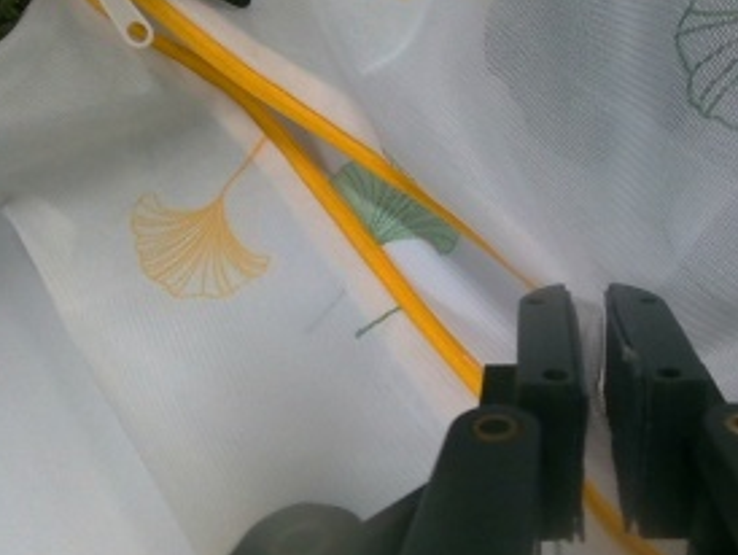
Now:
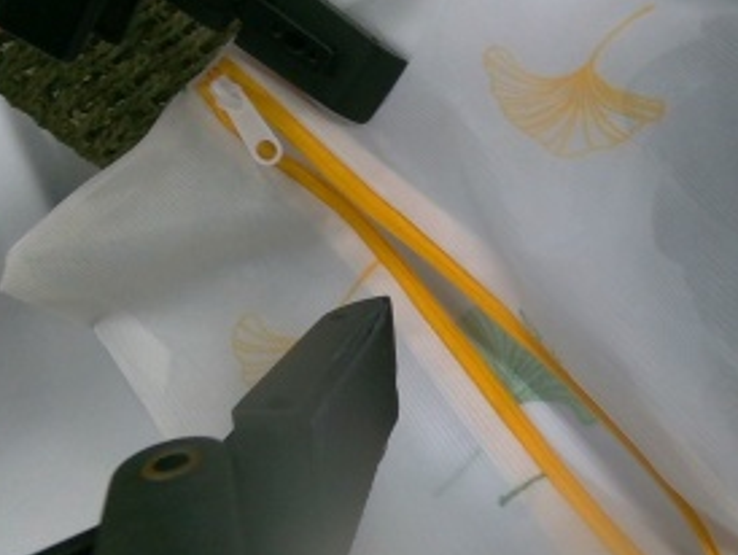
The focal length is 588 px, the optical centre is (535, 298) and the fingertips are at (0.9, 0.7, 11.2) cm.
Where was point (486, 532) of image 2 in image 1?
[343, 360]
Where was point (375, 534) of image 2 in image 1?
[250, 369]
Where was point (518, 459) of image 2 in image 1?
[378, 296]
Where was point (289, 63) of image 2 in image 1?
out of view
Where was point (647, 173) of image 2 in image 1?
out of view
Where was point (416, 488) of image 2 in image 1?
[288, 329]
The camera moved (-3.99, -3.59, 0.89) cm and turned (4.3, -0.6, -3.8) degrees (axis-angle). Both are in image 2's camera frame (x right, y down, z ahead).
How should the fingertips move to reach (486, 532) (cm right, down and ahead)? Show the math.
Same point in image 1: (343, 360)
Lens distortion: small
Corrected for the turn = (343, 360) rotated by (-4.3, 0.6, 3.8) degrees = (343, 392)
Shift in x = 343 - 486 = -143 px
Pixels from centre = 343 - 535 = -192 px
Depth = (focal length · move right - pixels from centre · move ahead) / shift = (588 · (-3.99) - (-192) · 0.89) / (-143) = (-2346.12 - (-170.88)) / (-143) = -2175.24 / (-143) = 15.2 cm
Right of the camera = (x - centre x) · depth / focal length = (486 - 535) · 15.2 / 588 = -1.3 cm
Down from the camera = (y - centre y) · depth / focal length = (532 - 298) · 15.2 / 588 = 6.0 cm
From the fingertips = (right, down, depth) - fingertips = (-1.3, 6.0, 15.2) - (0.9, 0.7, 11.2) = (-2.2, 5.3, 4.0) cm
Between the fingers? no
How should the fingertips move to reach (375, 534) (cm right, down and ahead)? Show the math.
Same point in image 1: (250, 369)
Lens distortion: small
Corrected for the turn = (250, 369) rotated by (-4.3, 0.6, 3.8) degrees = (249, 395)
Shift in y = 395 - 534 = -139 px
Pixels from centre = 395 - 298 = 97 px
Depth = (focal length · move down - pixels from centre · move ahead) / shift = (588 · (-3.59) - 97 · 0.89) / (-139) = (-2110.92 - 86.33) / (-139) = -2197.25 / (-139) = 15.8 cm
Right of the camera = (x - centre x) · depth / focal length = (375 - 535) · 15.8 / 588 = -4.3 cm
Down from the camera = (y - centre y) · depth / focal length = (534 - 298) · 15.8 / 588 = 6.3 cm
From the fingertips = (right, down, depth) - fingertips = (-4.3, 6.3, 15.8) - (0.9, 0.7, 11.2) = (-5.2, 5.6, 4.6) cm
Between the fingers? no
